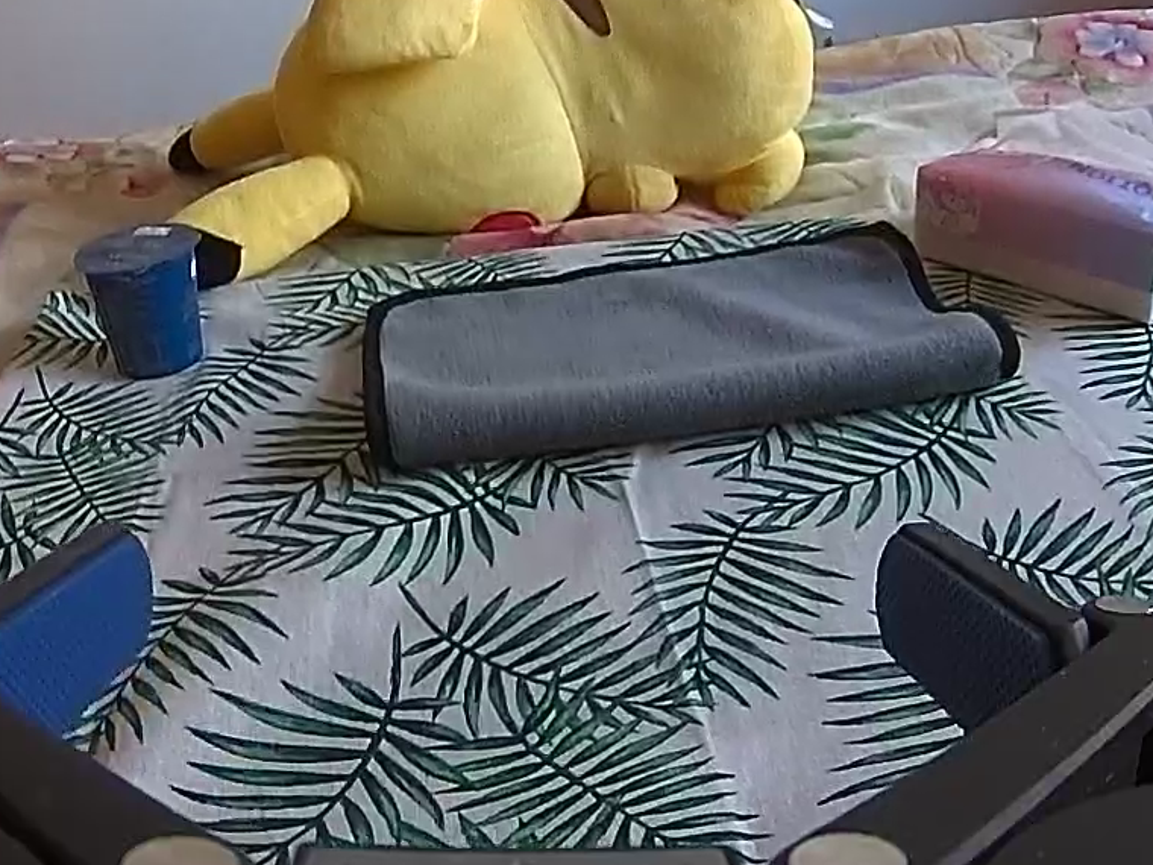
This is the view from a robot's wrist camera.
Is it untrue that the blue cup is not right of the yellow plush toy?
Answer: no
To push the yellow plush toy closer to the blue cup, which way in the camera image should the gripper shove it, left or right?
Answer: left
